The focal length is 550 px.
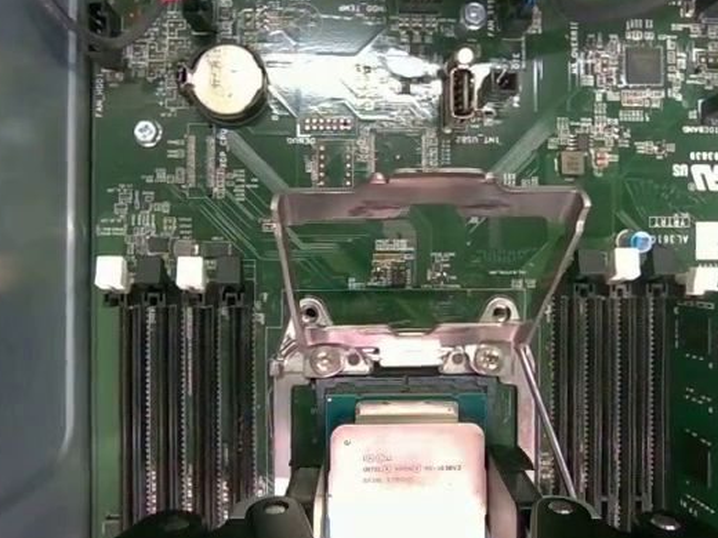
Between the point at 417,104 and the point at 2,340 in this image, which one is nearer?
the point at 2,340

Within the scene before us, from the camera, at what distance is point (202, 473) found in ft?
0.520

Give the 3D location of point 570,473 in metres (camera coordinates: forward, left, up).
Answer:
(0.160, -0.063, -0.061)

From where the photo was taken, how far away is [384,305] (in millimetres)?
160

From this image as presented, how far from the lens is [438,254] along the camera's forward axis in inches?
6.30

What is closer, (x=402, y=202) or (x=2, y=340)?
(x=2, y=340)

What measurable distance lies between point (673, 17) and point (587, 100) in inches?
1.47

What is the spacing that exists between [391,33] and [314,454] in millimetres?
124

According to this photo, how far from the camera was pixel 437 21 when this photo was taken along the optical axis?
0.159 m

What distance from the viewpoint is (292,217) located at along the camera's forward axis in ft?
0.518

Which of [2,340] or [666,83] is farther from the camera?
[666,83]

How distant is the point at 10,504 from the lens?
0.416ft

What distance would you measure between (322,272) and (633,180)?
0.097m

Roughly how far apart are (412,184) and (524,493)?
8.6 centimetres

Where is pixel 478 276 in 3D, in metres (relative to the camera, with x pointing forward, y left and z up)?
(0.160, -0.035, -0.002)

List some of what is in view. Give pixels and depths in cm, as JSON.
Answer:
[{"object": "motherboard", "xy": [598, 111], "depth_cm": 16.0}]

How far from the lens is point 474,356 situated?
0.516 ft

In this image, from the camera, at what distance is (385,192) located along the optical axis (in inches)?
6.23
